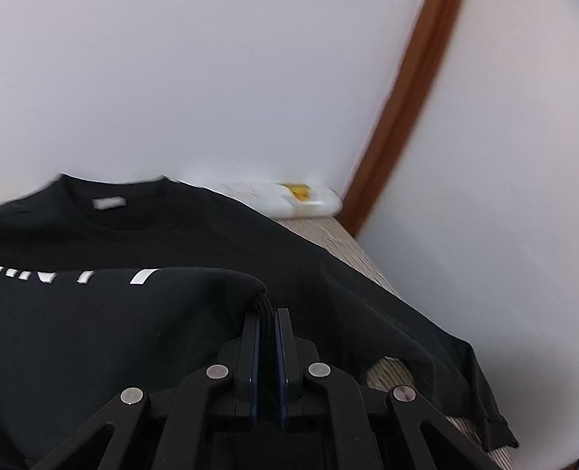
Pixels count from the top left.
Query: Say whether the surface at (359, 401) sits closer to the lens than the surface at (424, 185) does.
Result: yes
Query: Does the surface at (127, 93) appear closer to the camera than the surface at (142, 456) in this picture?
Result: no
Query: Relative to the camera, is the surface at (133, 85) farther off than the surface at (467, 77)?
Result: no
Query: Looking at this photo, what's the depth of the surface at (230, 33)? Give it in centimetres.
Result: 26.2 centimeters
